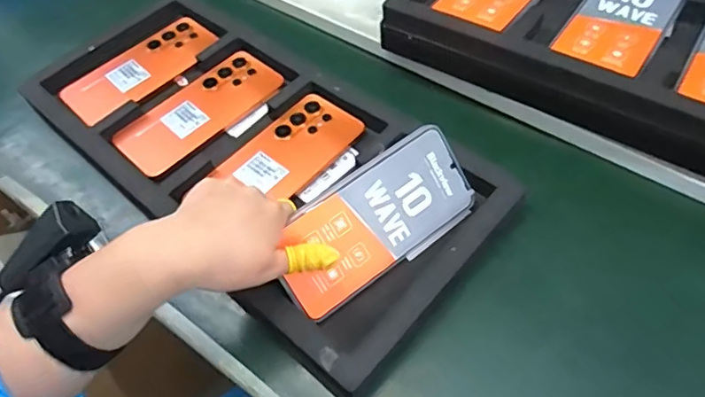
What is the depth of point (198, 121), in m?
0.536
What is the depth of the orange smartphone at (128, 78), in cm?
57.9
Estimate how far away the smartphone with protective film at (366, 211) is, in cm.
41.5
